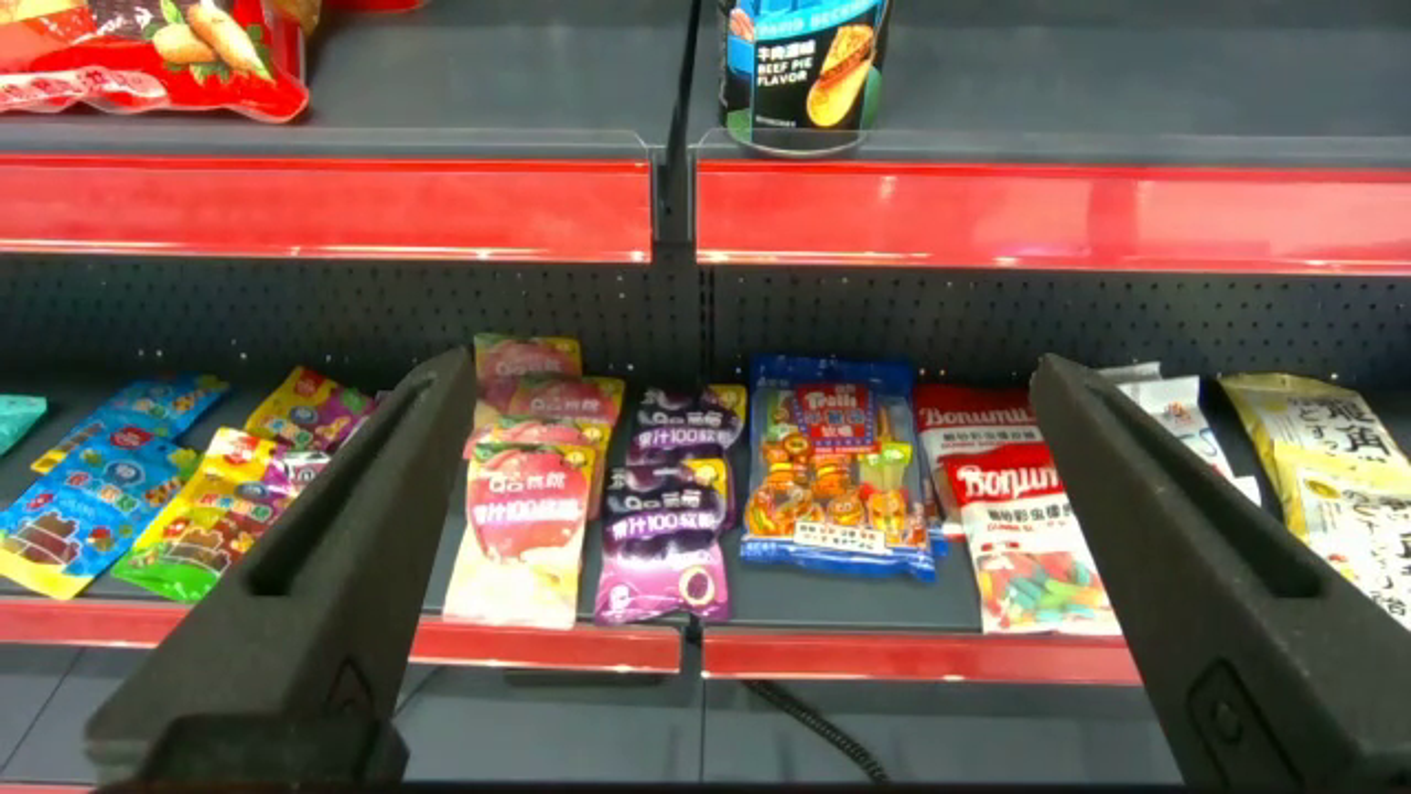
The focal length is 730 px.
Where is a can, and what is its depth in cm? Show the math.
Pixel: (801, 45)
Edge pixels: (722, 78), (880, 78)
Apparent size = 880 - 722 = 158 px
Real size ≈ 6.0 cm
Depth = focal length · real size / apparent size = 730 · 6.0 / 158 = 27.7 cm
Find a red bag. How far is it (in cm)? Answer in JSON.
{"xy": [128, 56], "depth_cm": 31.0}
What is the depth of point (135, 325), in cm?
76.7
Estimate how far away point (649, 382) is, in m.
0.767
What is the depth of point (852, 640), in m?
0.590
